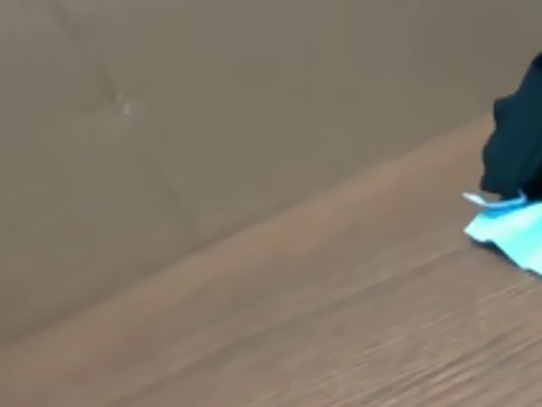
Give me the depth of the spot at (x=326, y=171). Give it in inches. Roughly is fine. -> 25 inches
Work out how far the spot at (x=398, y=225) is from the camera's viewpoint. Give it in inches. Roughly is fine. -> 21 inches
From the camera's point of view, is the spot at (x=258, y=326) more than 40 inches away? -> no
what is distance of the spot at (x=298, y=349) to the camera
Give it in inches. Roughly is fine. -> 19 inches
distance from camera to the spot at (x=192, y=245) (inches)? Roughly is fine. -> 26 inches
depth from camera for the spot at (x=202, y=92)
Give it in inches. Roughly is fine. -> 24 inches
